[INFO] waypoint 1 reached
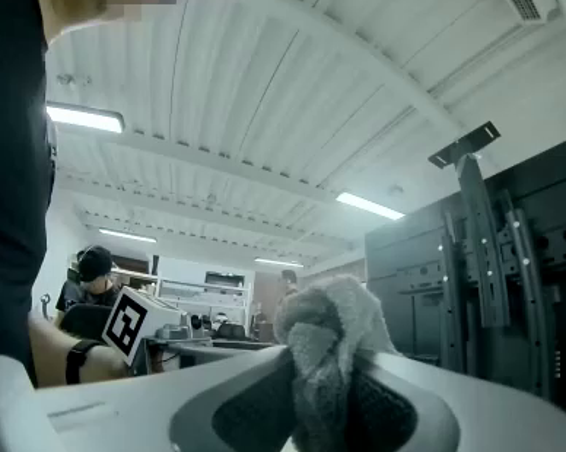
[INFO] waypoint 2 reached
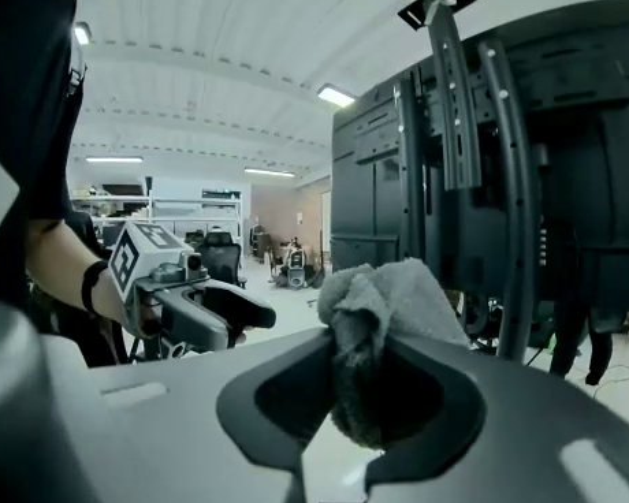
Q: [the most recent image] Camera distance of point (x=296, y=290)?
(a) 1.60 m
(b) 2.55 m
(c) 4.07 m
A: (c) 4.07 m
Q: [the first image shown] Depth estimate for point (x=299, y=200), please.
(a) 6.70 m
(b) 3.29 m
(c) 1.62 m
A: (b) 3.29 m
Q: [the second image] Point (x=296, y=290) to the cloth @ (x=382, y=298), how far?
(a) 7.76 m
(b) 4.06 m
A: (b) 4.06 m
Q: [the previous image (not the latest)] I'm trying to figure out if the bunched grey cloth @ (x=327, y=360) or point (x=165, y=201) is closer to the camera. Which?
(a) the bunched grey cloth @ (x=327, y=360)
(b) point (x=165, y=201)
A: (a) the bunched grey cloth @ (x=327, y=360)
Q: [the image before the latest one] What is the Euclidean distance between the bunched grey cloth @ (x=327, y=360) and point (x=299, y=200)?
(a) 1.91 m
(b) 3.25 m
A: (b) 3.25 m
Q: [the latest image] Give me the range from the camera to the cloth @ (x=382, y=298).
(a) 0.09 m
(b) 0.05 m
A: (a) 0.09 m
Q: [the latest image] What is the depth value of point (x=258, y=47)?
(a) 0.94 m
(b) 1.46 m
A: (b) 1.46 m
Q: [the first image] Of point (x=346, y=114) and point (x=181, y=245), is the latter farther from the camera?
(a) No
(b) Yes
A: (b) Yes
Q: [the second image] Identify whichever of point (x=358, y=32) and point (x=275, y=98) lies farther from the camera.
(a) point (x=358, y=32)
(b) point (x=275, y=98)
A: (b) point (x=275, y=98)
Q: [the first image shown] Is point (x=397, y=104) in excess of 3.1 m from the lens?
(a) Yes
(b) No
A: (b) No
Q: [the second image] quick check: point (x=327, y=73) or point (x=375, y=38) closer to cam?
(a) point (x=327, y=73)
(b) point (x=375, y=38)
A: (b) point (x=375, y=38)
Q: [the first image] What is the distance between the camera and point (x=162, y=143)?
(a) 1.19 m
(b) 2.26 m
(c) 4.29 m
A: (b) 2.26 m
